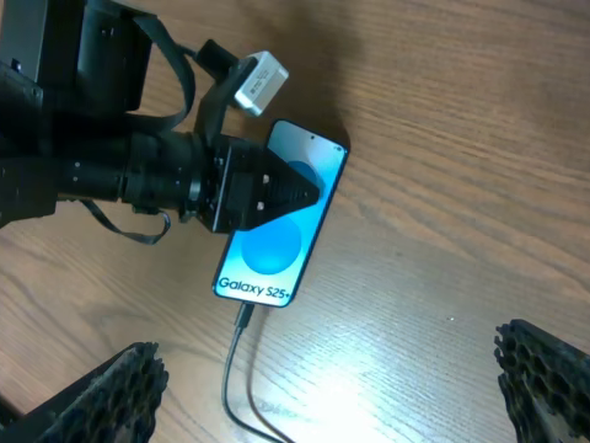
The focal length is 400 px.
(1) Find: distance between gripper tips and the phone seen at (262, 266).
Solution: Roughly 0.262 meters.
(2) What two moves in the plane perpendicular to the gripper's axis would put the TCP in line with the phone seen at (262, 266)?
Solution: Left: 0.048 meters, down: 0.112 meters.
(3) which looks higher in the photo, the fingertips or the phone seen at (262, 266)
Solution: The phone seen at (262, 266).
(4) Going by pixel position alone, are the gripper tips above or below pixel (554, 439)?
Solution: Above.
